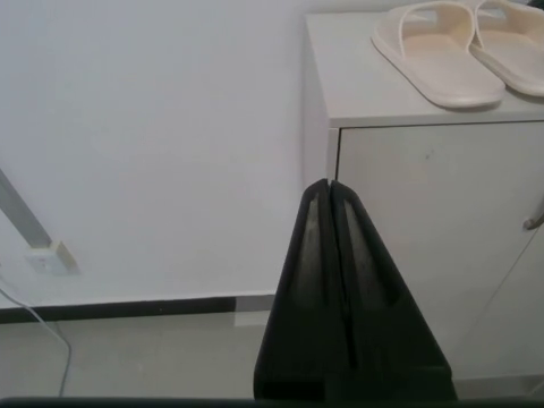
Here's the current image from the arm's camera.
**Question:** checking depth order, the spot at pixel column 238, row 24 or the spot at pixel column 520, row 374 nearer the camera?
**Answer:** spot at pixel column 238, row 24

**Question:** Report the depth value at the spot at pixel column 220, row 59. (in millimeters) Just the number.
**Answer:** 575

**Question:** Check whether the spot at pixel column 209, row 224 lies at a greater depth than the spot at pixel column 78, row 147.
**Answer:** yes

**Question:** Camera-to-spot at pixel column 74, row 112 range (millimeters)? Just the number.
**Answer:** 629

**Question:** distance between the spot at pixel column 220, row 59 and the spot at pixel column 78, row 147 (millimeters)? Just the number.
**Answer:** 304

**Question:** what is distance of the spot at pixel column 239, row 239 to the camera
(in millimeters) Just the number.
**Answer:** 845

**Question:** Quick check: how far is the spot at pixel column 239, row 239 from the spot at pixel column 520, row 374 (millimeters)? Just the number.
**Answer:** 680

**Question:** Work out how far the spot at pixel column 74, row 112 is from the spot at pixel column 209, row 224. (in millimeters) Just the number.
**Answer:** 325

